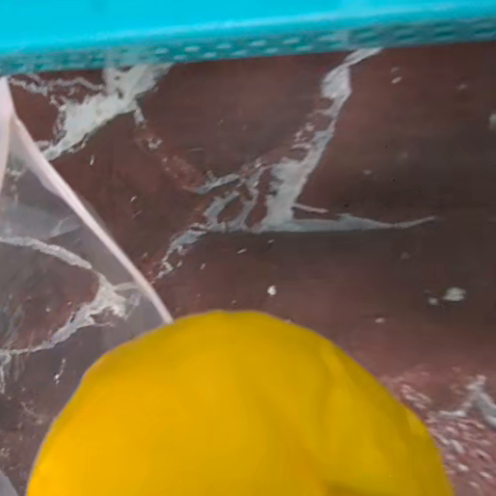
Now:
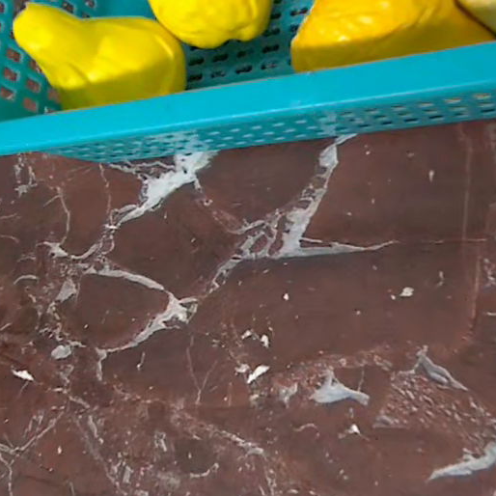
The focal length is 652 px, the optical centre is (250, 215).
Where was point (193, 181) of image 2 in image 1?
[132, 111]
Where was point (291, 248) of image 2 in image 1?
[280, 219]
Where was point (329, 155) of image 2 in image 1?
[337, 81]
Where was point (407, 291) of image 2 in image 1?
[455, 294]
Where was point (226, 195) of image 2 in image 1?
[181, 134]
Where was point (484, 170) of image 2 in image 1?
out of view
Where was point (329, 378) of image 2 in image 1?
hidden
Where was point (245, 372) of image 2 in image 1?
hidden
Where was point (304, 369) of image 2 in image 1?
hidden
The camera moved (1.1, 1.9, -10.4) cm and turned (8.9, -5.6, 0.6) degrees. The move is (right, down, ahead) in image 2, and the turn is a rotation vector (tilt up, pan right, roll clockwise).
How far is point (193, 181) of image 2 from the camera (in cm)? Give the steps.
Match in image 1: (132, 111)
Lens distortion: small, but non-square pixels can throw off triangulation
Depth by eye ≈ 35.1 cm
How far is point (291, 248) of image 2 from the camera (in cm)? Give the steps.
Match in image 1: (280, 219)
Lens distortion: small
Corrected for the turn = (280, 219) rotated by (-8.9, 5.6, -0.6) degrees = (346, 321)
Shift in y = 321 − 248 = 73 px
Pixels from centre = 321 − 215 = 106 px
Depth = (focal length × move down − pixels from centre × move ahead) ÷ shift = (652 × 1.9 − 106 × (-10.4)) ÷ 73 = (1238.8 − (-1102.4)) ÷ 73 = 2341.2 ÷ 73 = 32.1 cm
